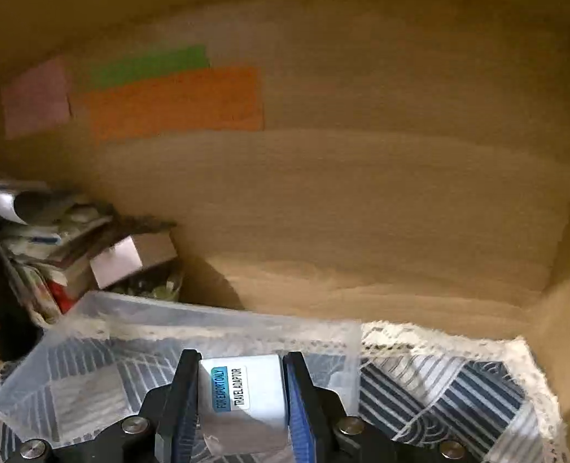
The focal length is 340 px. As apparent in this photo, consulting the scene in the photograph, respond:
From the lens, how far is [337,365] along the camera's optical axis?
290 millimetres

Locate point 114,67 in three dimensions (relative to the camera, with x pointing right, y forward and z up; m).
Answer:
(-0.170, 0.296, 0.182)

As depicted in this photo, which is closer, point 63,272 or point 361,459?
point 361,459

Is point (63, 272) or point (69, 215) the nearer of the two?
point (63, 272)

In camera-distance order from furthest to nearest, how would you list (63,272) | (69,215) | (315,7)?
(69,215), (63,272), (315,7)

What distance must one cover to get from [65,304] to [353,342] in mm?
308

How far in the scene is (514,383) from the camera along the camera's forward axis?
0.238 meters

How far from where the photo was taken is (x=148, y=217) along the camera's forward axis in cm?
37.1

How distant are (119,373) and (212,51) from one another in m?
0.322

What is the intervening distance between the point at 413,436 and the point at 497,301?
184mm

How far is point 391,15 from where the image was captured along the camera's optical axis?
0.230 m

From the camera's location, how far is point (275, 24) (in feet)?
0.835

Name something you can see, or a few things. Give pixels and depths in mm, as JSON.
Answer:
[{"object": "white travel adaptor", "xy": [243, 391], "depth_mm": 100}, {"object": "box", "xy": [73, 388], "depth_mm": 253}]

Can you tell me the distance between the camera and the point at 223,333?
0.299 m

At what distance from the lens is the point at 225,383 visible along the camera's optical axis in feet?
0.331

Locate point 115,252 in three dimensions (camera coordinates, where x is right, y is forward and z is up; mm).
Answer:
(-171, 313, -18)

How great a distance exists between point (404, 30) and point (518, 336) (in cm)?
32.1

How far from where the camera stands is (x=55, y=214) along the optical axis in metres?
0.327
